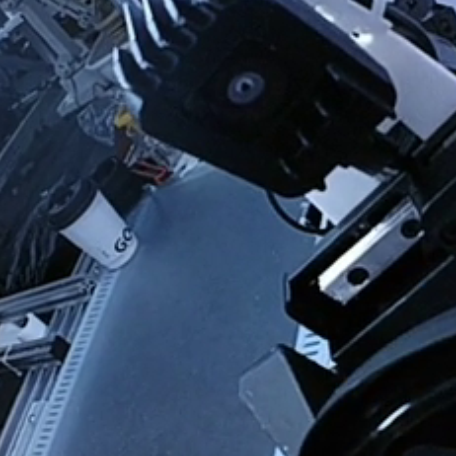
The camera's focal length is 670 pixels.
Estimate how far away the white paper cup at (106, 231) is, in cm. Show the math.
Physical span ~ 6.9 cm
Endpoints: (87, 254), (120, 217)
Span in the image = sqrt((120 - 87)**2 + (254 - 217)**2) = 50 px
Distance from the camera = focal length * physical span / span in the image = 670 * 6.9 / 50 = 92.5 cm
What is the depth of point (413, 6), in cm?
21.4
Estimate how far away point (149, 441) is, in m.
0.621
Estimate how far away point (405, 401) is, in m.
0.077
